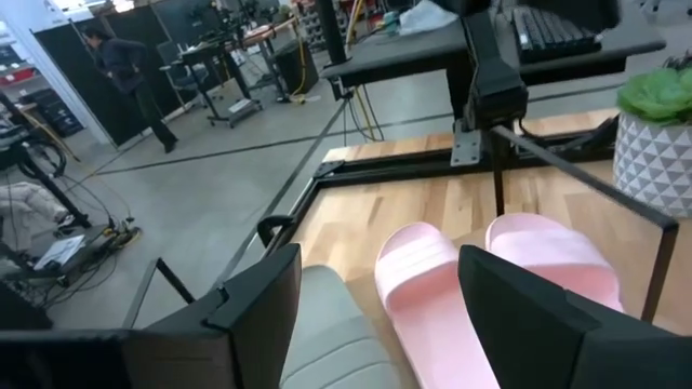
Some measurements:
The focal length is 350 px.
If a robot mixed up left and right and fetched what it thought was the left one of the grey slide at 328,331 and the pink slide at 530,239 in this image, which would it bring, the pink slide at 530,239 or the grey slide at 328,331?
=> the pink slide
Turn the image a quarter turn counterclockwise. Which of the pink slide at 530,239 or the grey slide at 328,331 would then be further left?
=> the pink slide
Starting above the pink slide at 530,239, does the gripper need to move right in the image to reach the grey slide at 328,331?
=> no
